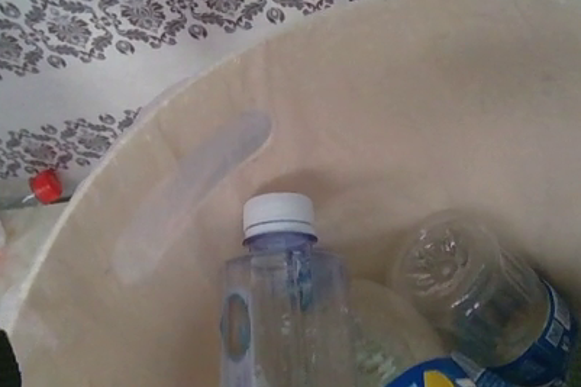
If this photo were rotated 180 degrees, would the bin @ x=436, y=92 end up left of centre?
Yes

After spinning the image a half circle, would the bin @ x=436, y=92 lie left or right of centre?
Left

